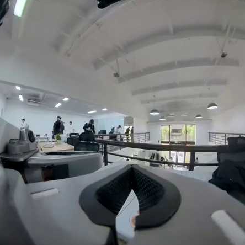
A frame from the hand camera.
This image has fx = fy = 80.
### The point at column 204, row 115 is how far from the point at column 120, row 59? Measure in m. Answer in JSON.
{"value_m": 6.37}

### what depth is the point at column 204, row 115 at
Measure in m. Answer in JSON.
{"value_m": 4.26}

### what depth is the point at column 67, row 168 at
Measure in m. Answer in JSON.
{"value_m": 0.08}

